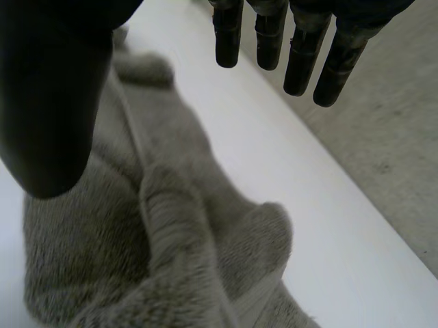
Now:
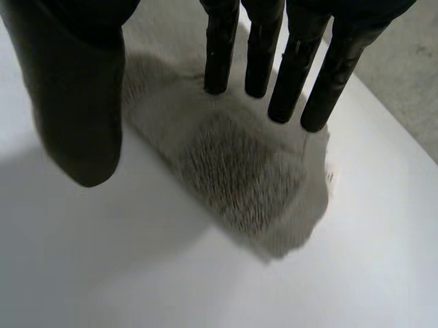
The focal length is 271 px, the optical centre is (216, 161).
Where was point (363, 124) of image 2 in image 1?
[421, 313]
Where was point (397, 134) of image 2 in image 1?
out of view
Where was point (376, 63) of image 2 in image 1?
[429, 238]
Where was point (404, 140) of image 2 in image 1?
out of view
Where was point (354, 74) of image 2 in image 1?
[406, 245]
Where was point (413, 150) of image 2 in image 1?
out of view
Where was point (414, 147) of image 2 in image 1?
out of view
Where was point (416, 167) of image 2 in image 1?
out of view
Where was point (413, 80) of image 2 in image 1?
out of view
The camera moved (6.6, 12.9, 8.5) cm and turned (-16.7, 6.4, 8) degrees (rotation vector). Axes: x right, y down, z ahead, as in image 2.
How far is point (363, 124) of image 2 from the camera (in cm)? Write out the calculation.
Same point in image 1: (421, 313)
Lens distortion: small
With the camera's turn undone = (421, 313) rotated by (16.7, -6.4, -8) degrees = (372, 193)
Parallax in y = 193 - 124 = 69 px
Pixels from centre = 193 - 161 = 32 px
Depth = (focal length * move down - pixels from centre * move ahead) / parallax = (271 * 12.9 - 32 * 8.5) / 69 = (3495.9 - 272) / 69 = 3223.9 / 69 = 46.7 cm
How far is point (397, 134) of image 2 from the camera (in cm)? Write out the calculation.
Same point in image 1: out of view, so can't triangulate
Estimated depth ~ 52.2 cm
